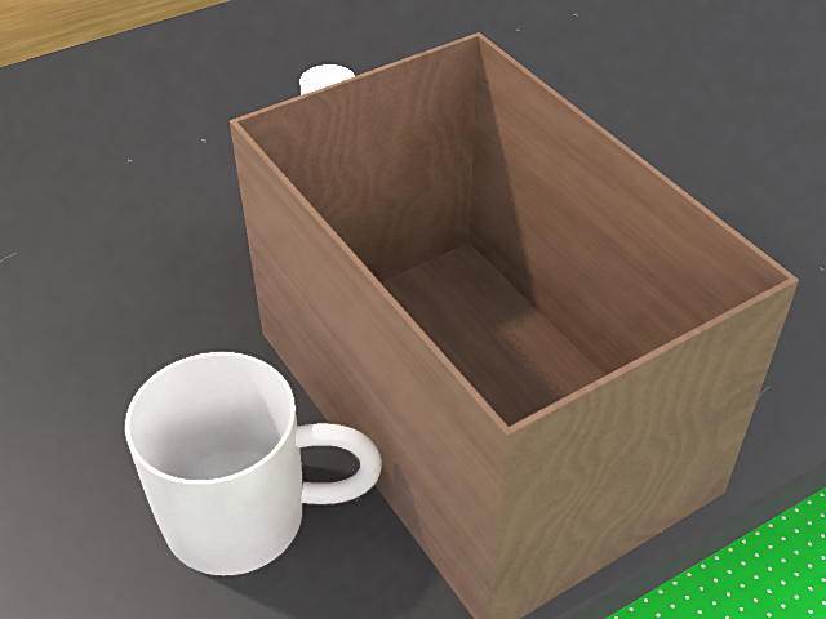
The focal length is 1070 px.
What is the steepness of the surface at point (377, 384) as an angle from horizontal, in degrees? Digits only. 90
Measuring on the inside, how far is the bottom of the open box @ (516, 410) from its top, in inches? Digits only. 5.8
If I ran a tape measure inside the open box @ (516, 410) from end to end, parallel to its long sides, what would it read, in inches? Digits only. 8.7
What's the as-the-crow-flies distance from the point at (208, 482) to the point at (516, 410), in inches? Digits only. 7.5
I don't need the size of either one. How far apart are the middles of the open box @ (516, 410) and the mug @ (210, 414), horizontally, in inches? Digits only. 5.6
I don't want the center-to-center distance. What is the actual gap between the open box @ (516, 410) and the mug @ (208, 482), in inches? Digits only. 0.2
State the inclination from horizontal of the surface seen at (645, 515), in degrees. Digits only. 90
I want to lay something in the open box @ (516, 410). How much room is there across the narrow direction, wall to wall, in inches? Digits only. 5.6
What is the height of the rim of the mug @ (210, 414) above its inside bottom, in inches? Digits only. 2.8
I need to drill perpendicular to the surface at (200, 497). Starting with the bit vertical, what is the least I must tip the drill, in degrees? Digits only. 90
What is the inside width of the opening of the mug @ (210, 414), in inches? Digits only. 2.8
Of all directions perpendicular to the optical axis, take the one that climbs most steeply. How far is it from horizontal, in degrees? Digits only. 44
